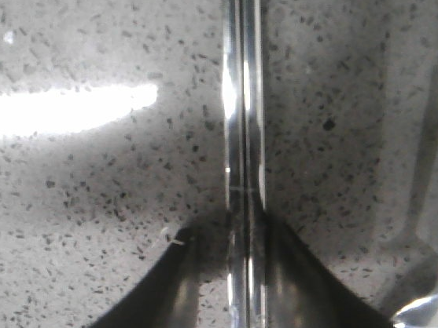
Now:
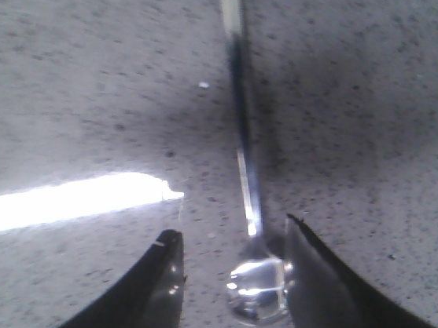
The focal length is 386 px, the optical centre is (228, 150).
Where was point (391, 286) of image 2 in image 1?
out of view
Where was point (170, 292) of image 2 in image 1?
on the gripper
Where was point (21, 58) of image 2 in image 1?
out of view
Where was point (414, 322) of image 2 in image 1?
on the gripper
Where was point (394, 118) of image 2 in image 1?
out of view
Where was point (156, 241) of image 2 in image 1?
on the gripper
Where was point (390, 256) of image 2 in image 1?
out of view
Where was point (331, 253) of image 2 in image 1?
on the gripper
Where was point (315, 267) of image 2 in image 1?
on the gripper
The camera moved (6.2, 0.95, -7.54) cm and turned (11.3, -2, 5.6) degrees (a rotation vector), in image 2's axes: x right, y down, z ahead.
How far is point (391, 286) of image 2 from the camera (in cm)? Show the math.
Same point in image 1: out of view, so can't triangulate
Estimated depth ≈ 20.5 cm
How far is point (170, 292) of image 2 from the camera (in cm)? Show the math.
Same point in image 1: it moves with the camera, so can't triangulate
Estimated depth ≈ 9.6 cm
